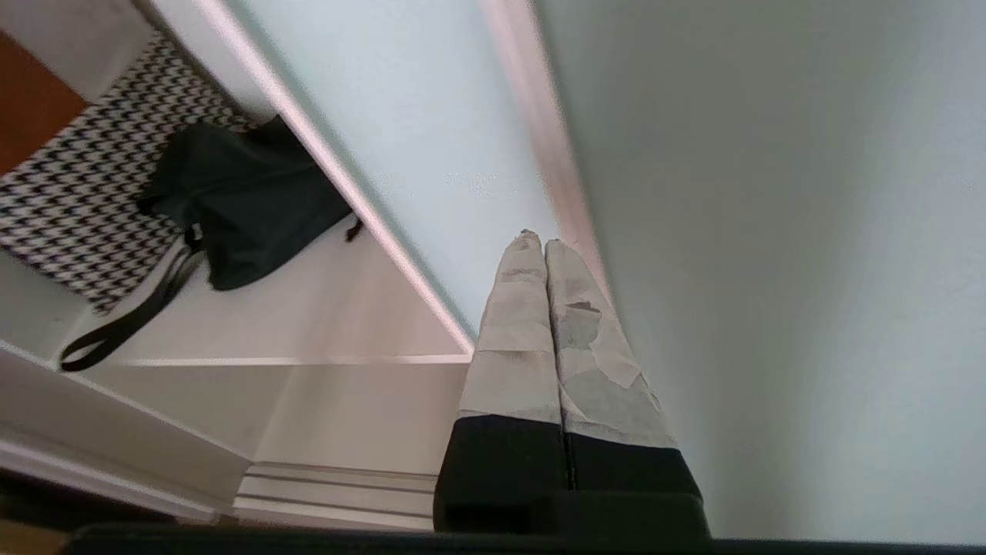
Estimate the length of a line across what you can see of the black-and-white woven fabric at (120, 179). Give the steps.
Actual span ≈ 38.5 cm
Endpoints: (32, 267), (213, 87)
Span in pixels = √((213 - 32)² + (267 - 87)²) = 255 px
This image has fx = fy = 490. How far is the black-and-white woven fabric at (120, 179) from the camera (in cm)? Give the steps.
Distance from the camera = focal length × actual span / span in pixels = 490 × 38.5 / 255 = 74.0 cm
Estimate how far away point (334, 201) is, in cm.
65.1
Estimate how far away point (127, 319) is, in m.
0.69
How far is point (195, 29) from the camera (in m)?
0.78
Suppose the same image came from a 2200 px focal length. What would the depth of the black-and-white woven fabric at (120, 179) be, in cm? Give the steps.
Distance from the camera = focal length × actual span / span in pixels = 2200 × 38.5 / 255 = 332.2 cm
